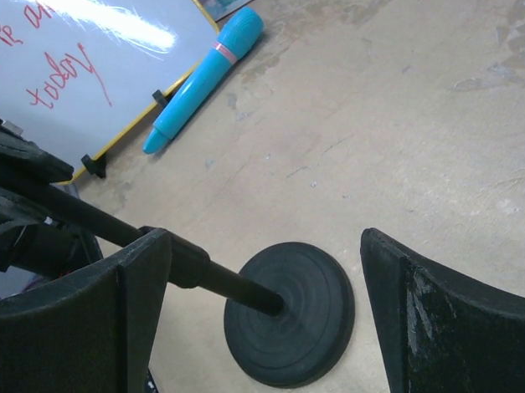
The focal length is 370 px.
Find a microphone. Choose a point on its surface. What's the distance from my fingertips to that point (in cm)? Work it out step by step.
Where the fingertips would meet: at (265, 235), depth ≈ 15.0 cm
Microphone: at (241, 29), depth ≈ 46.8 cm
Ahead = object depth - fingertip depth = 46.8 - 15.0 = 31.8 cm
Right of the fingertips ≈ -3.5 cm
Down from the fingertips ≈ -23.3 cm
Distance = sqrt(ahead^2 + right^2 + down^2) = sqrt(31.8^2 + (-3.5)^2 + (-23.3)^2) = 39.6 cm
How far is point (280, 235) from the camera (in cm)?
32.6
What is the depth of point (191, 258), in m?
0.19
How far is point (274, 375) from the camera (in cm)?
25.8
